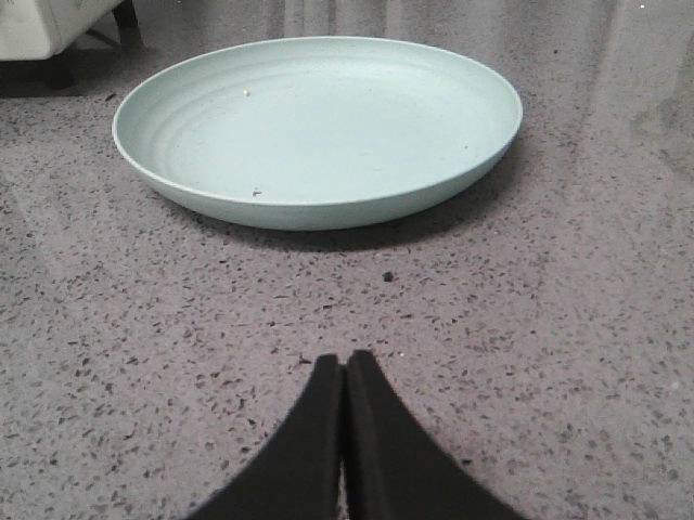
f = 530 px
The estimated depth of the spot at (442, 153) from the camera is 271 millimetres.
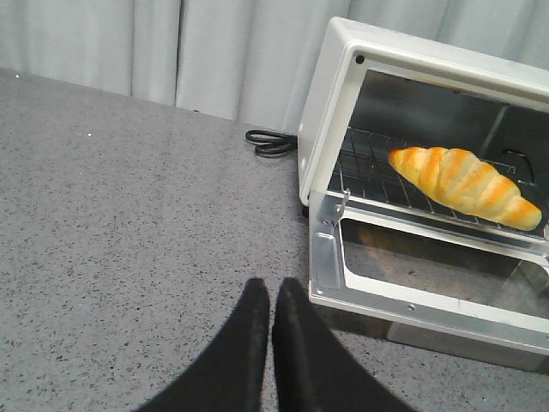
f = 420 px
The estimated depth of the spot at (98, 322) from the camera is 303 millimetres.
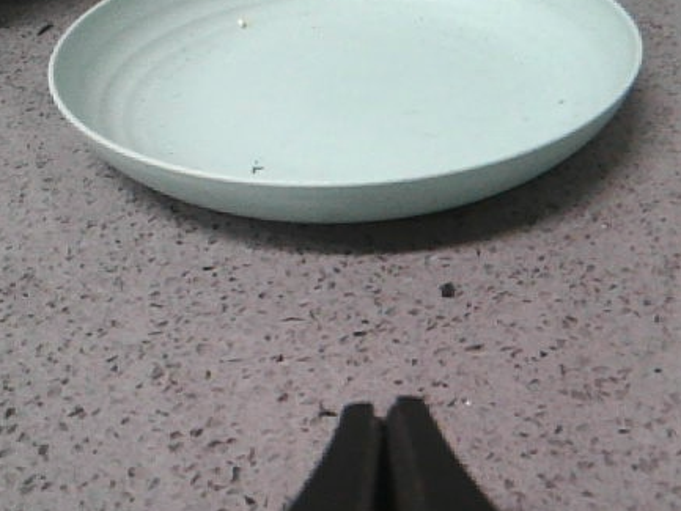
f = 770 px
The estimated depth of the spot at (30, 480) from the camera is 164 millimetres.
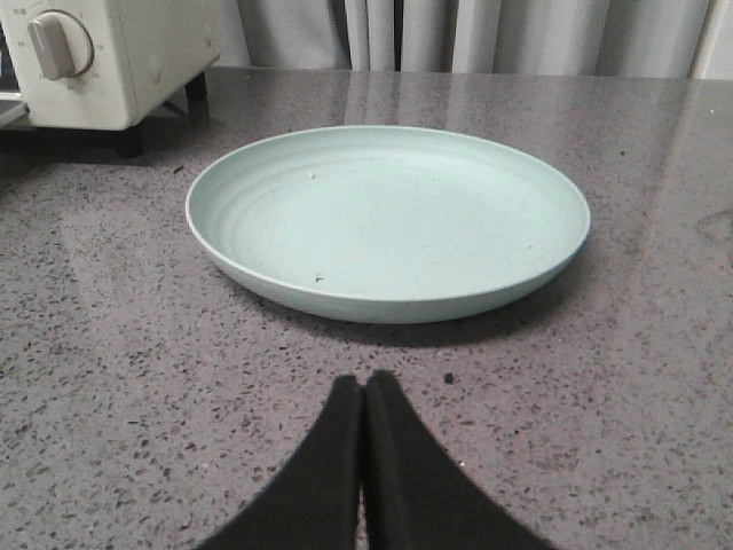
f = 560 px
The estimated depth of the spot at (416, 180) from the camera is 356 millimetres.
